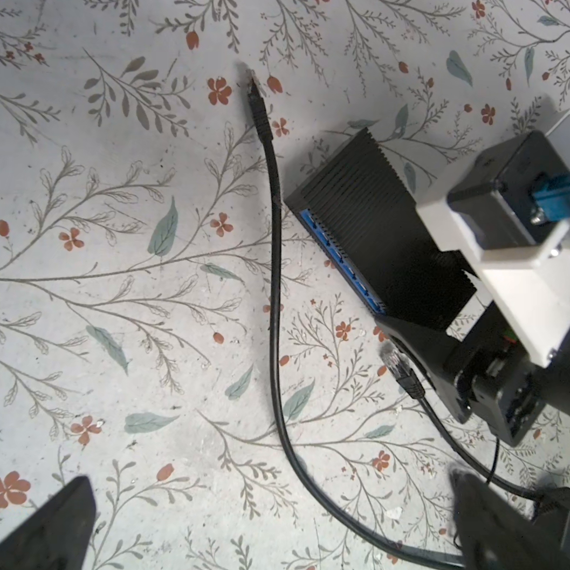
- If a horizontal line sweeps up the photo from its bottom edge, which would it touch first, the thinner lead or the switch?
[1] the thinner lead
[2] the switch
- 1
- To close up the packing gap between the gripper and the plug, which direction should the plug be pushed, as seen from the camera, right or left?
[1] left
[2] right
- 1
